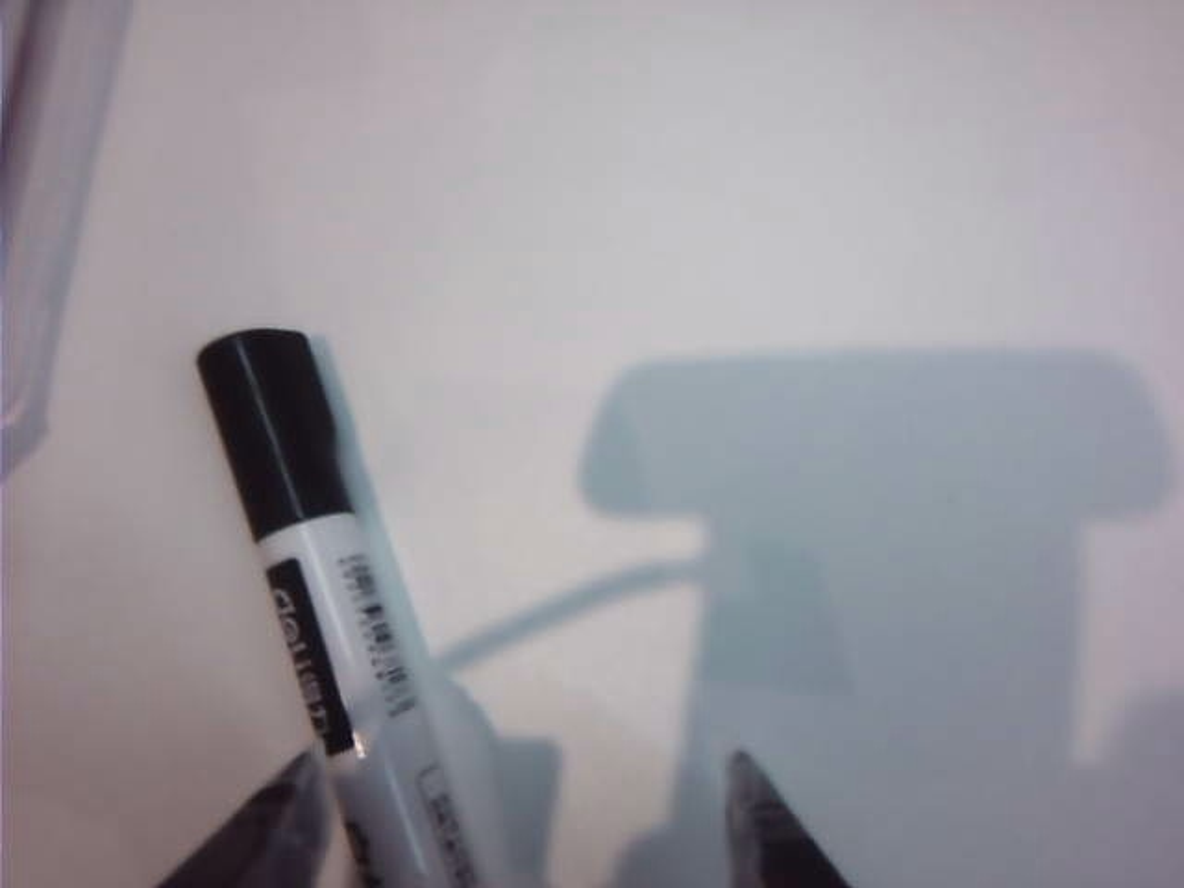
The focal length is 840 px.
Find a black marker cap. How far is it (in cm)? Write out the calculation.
Location: (261, 378)
Opposite edges: (246, 331), (306, 518)
Span in pixels = √((306 - 246)² + (518 - 331)²) = 196 px
Actual span ≈ 3.0 cm
Depth = focal length · actual span / span in pixels = 840 · 3.0 / 196 = 12.9 cm
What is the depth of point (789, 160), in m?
0.131
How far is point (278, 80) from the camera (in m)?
0.146
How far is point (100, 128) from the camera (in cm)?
14.7
